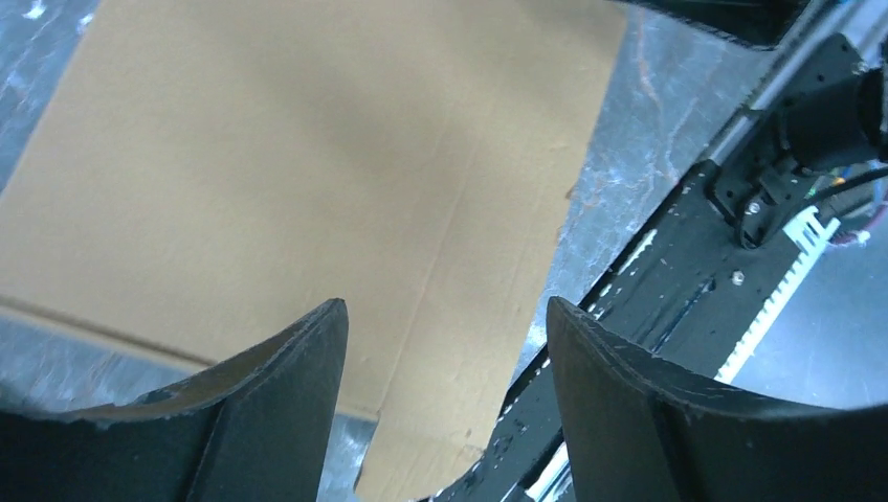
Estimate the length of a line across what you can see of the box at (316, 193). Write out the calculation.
Physical size ≈ 23.9 cm
Edges: (52, 103), (546, 272)
Size in the image = √((546 − 52)² + (272 − 103)²) = 522 px
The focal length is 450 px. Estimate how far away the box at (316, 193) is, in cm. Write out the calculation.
Depth = focal length × physical size ÷ size in the image = 450 × 23.9 ÷ 522 = 20.6 cm
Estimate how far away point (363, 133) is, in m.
0.223
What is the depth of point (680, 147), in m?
0.344
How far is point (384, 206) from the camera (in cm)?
22.3
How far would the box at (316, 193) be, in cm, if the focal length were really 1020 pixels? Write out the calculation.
Depth = focal length × physical size ÷ size in the image = 1020 × 23.9 ÷ 522 = 46.7 cm
